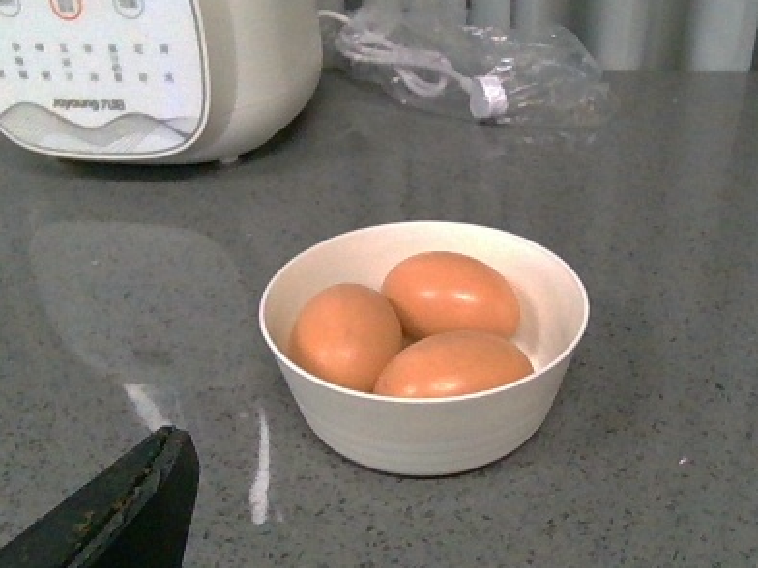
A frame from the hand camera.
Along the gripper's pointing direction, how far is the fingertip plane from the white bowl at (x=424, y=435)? 108 millimetres
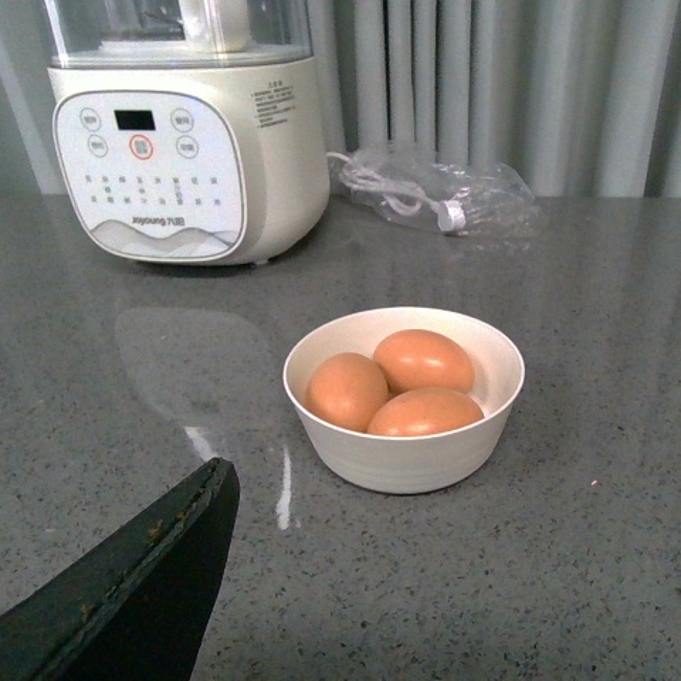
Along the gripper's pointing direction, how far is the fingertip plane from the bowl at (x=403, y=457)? 106 millimetres
